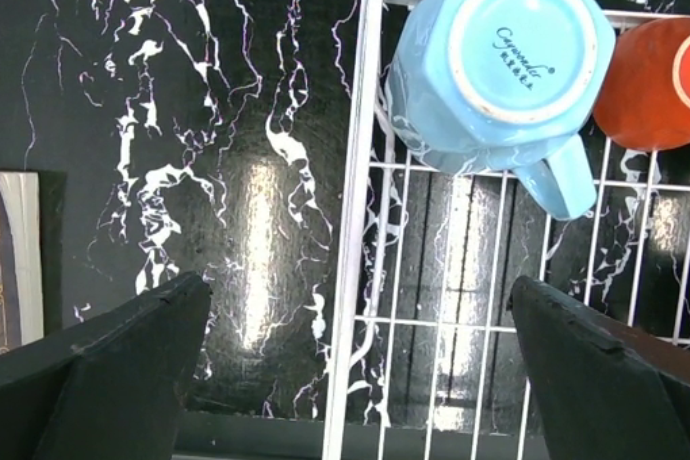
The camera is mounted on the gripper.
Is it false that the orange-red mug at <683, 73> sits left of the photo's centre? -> yes
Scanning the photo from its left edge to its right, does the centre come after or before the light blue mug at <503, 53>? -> before
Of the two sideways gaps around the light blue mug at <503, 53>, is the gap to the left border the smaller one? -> no
